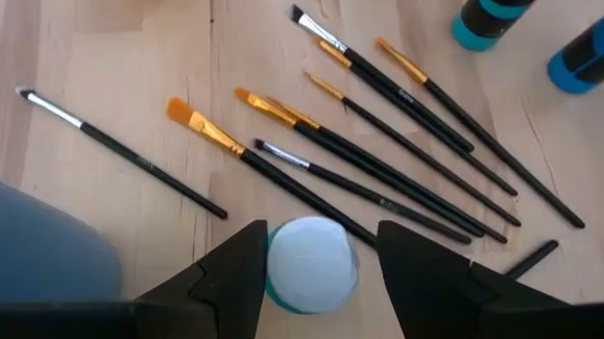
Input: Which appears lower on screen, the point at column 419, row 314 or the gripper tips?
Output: The point at column 419, row 314 is lower in the photo.
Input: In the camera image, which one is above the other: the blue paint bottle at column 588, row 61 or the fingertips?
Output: The blue paint bottle at column 588, row 61 appears above the fingertips in the camera image.
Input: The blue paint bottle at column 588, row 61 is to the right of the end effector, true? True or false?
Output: True
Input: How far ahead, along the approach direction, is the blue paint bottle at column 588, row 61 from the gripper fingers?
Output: Close to 12.3 centimetres.
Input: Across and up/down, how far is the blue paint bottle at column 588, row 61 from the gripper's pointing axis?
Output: Go 17.2 centimetres right and 5.3 centimetres up.
